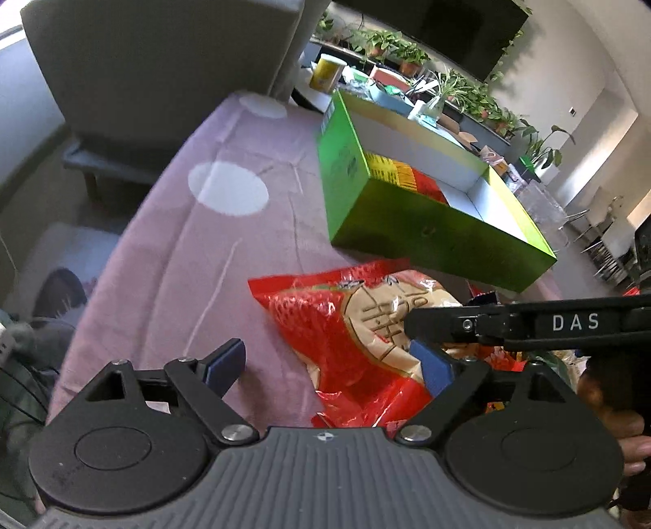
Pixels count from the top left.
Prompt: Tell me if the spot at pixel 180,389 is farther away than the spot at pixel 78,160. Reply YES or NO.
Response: NO

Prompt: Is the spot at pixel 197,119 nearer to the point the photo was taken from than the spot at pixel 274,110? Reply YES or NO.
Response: NO

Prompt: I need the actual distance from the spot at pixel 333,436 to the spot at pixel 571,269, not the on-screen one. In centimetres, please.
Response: 337.2cm

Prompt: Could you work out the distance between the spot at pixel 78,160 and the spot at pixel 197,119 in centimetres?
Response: 40.6cm

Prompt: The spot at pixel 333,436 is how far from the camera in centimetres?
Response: 6.2cm

